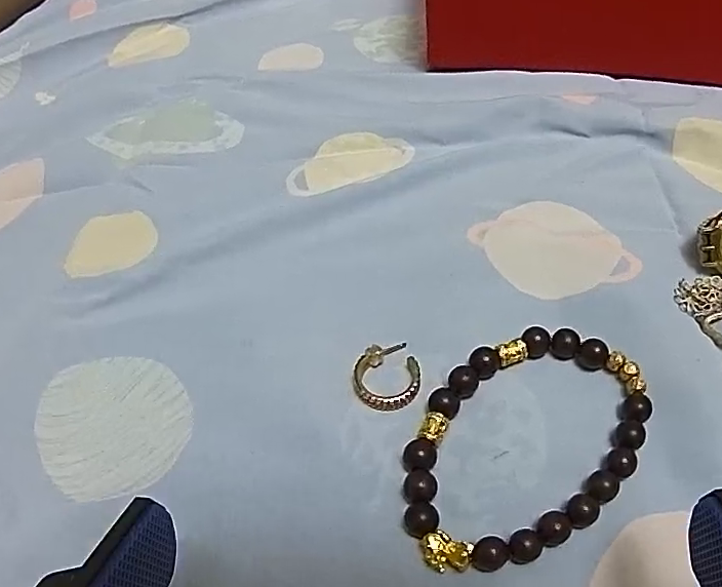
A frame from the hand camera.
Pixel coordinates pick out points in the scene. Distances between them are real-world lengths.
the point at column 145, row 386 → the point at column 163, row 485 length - 1.2 in
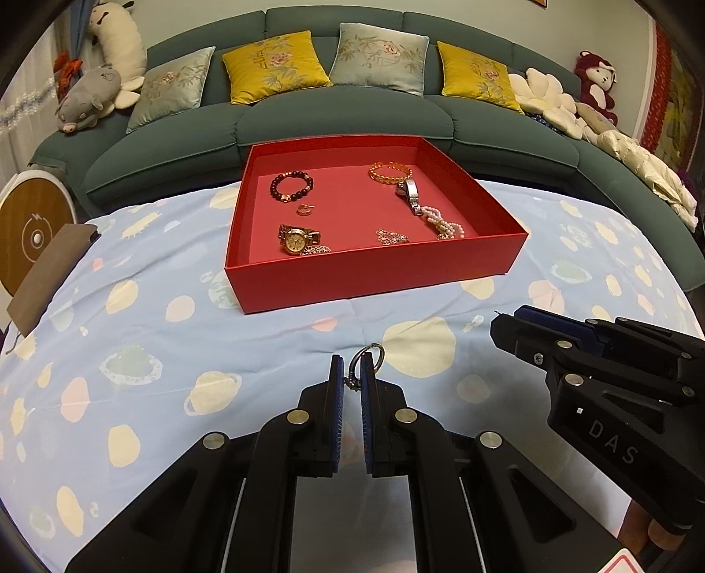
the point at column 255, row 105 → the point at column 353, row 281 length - 36.7 in
